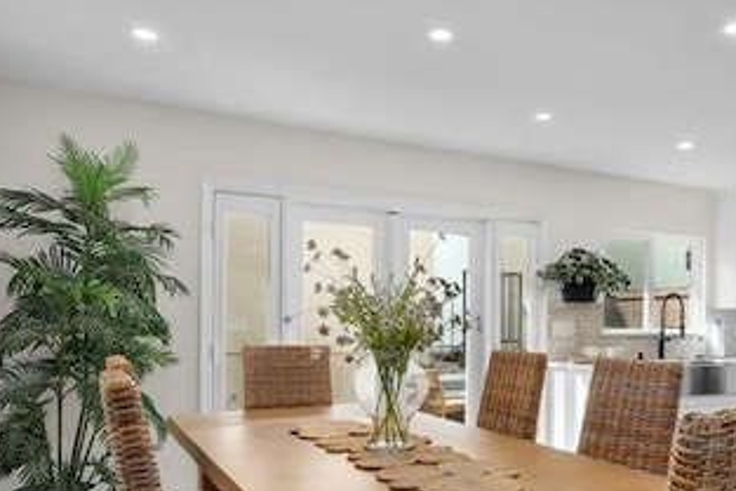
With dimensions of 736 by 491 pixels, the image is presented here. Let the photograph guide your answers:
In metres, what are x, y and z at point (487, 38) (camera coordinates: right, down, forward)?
(0.53, -0.88, 3.18)

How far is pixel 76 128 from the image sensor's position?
170 inches

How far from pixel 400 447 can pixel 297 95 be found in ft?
8.11

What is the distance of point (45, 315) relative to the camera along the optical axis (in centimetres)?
369

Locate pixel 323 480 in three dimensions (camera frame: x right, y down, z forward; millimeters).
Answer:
(-103, 575, 1780)

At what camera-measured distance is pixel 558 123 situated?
14.3 feet

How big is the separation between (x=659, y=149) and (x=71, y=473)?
3.97m

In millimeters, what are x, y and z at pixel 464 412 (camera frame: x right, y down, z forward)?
(689, 1189, 5065)

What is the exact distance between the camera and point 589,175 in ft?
18.8

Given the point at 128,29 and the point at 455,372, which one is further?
the point at 455,372

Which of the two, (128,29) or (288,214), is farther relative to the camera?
(288,214)

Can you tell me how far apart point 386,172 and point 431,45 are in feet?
5.70

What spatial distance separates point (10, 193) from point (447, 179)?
2605 millimetres

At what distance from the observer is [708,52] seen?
313 cm

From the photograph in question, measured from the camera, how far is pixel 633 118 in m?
4.18

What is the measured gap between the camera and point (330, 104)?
426cm

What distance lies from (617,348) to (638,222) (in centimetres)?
108

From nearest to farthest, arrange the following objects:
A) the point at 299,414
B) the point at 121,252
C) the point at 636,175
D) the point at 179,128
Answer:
the point at 299,414 → the point at 121,252 → the point at 179,128 → the point at 636,175

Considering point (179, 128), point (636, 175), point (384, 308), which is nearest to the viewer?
point (384, 308)

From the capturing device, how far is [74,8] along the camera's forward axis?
3.23 meters

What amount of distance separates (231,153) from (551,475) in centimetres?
332

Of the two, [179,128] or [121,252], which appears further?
[179,128]

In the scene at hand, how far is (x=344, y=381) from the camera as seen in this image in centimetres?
483
